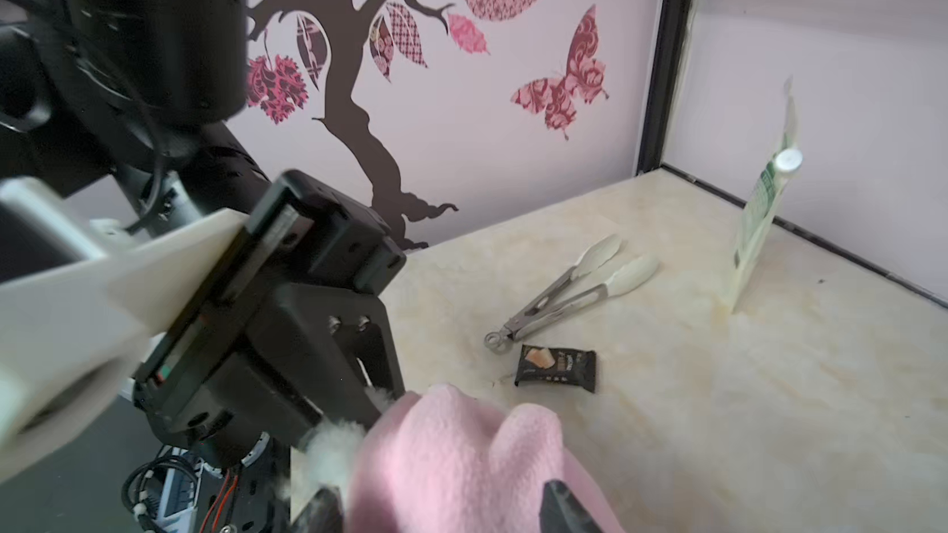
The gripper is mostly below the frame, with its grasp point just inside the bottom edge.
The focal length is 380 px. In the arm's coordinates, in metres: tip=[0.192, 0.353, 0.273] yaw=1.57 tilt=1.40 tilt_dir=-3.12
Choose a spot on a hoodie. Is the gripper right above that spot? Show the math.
Hoodie: pixel (459, 434)
Where the gripper would land: below the picture
Error right in the picture ≈ 0.007 m
Error up in the picture ≈ 0.017 m
Picture right, in the arm's axes = (cos(yaw), sin(yaw)) = (cos(1.57), sin(1.57)) = (0.001, 1.000)
Picture up, in the arm's axes = (-sin(yaw), cos(yaw)) = (-1.000, 0.001)
Move = error right * picture right + error up * picture up = 0.007 * (0.001, 1.000) + 0.017 * (-1.000, 0.001) = (-0.017, 0.007) m
Target = tip + move = (0.192, 0.353) + (-0.017, 0.007) = (0.175, 0.360) m
Distance to move = sqrt((-0.017)^2 + 0.007^2) = 0.018 m
Lined up (within 0.02 m)? 0.018 < 0.02, so yes
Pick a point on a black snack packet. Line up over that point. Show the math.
Black snack packet: pixel (556, 368)
Where the gripper would land: below the picture
Error right in the picture ≈ 0.101 m
Error up in the picture ≈ 0.234 m
Picture right, in the arm's axes = (cos(yaw), sin(yaw)) = (cos(1.57), sin(1.57)) = (0.001, 1.000)
Picture up, in the arm's axes = (-sin(yaw), cos(yaw)) = (-1.000, 0.001)
Move = error right * picture right + error up * picture up = 0.101 * (0.001, 1.000) + 0.234 * (-1.000, 0.001) = (-0.234, 0.101) m
Target = tip + move = (0.192, 0.353) + (-0.234, 0.101) = (-0.042, 0.454) m
Distance to move = sqrt((-0.234)^2 + 0.101^2) = 0.255 m
Lined up before the move (within 0.02 m)? 0.255 >= 0.02, so no
